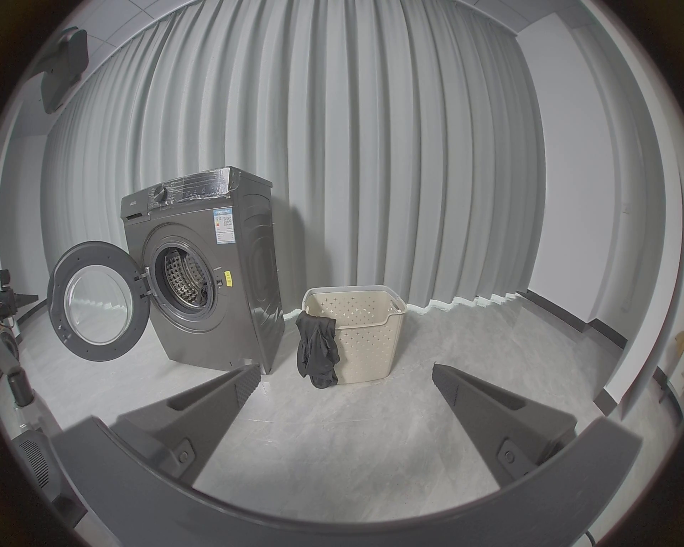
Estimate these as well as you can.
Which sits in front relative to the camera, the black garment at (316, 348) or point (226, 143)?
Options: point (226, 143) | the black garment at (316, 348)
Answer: the black garment at (316, 348)
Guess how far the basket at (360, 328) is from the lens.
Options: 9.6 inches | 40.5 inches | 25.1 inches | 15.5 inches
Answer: 25.1 inches
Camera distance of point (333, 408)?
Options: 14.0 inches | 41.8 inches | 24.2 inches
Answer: 24.2 inches
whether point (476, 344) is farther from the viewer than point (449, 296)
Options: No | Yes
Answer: No
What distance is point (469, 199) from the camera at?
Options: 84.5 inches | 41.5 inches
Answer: 41.5 inches
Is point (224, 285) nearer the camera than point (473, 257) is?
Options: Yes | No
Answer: Yes
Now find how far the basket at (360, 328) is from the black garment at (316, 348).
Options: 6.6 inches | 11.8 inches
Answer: 6.6 inches
